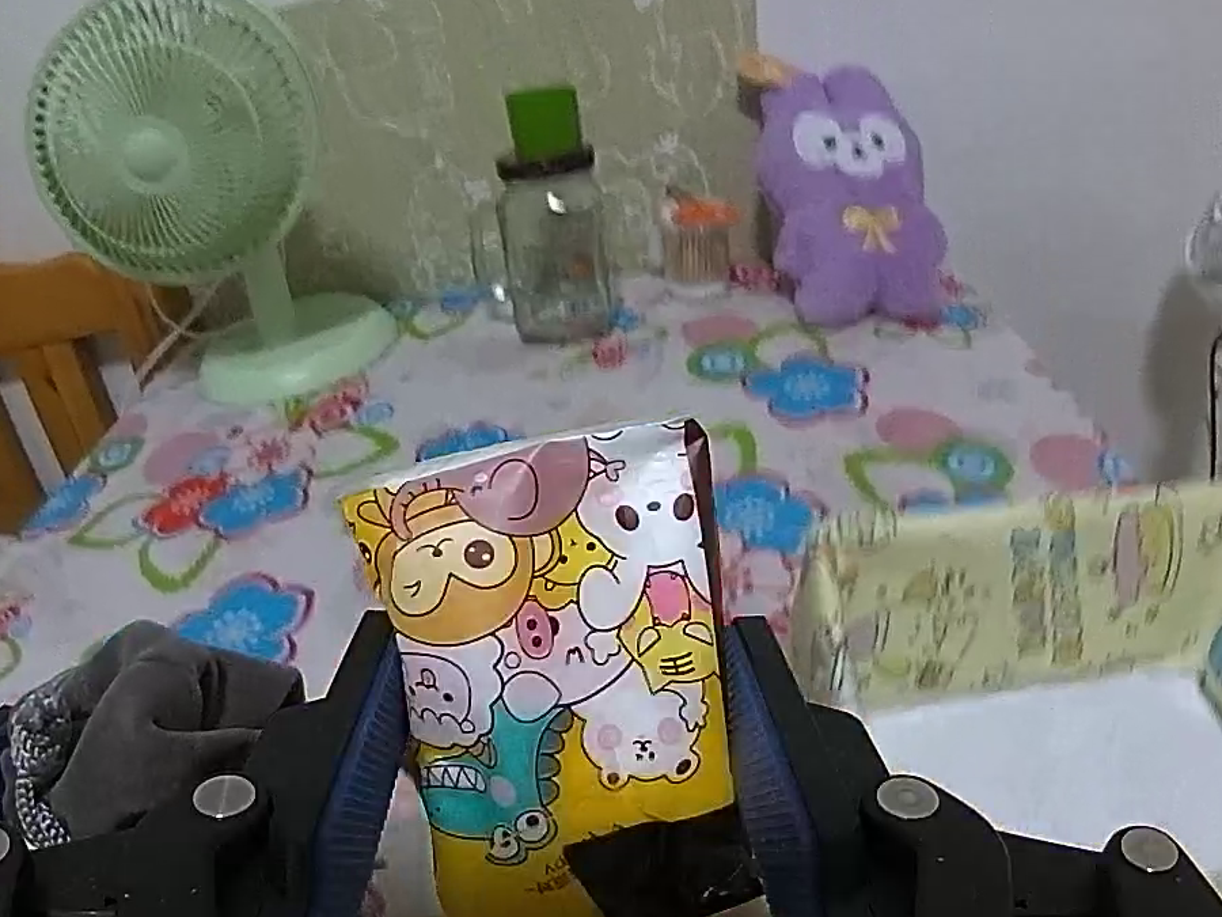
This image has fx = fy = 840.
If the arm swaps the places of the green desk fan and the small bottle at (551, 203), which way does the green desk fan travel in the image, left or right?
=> right
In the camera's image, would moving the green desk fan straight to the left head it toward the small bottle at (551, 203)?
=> no
